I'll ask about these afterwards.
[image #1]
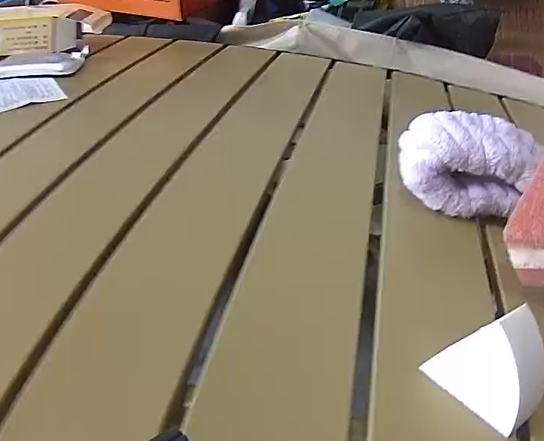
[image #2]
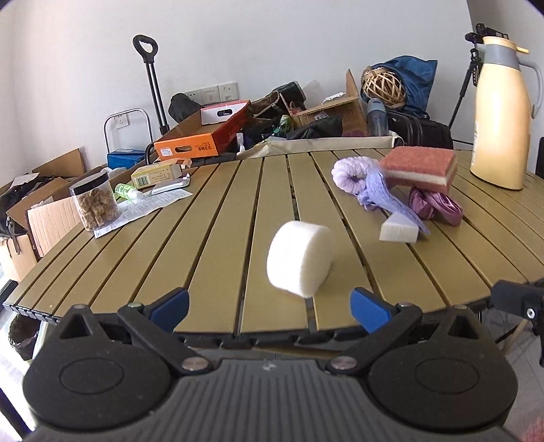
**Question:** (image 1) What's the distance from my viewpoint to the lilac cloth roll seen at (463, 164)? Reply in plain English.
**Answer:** Roughly 289 mm.

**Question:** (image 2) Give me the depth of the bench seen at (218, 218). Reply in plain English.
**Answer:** 375 mm.

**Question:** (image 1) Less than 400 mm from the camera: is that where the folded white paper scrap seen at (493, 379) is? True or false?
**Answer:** True.

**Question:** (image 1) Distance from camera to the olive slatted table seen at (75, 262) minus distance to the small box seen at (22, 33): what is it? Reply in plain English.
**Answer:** Roughly -276 mm.

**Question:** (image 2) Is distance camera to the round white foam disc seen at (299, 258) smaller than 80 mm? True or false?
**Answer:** False.

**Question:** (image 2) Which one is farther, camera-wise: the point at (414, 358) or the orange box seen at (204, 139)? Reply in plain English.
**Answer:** The more distant is the orange box seen at (204, 139).

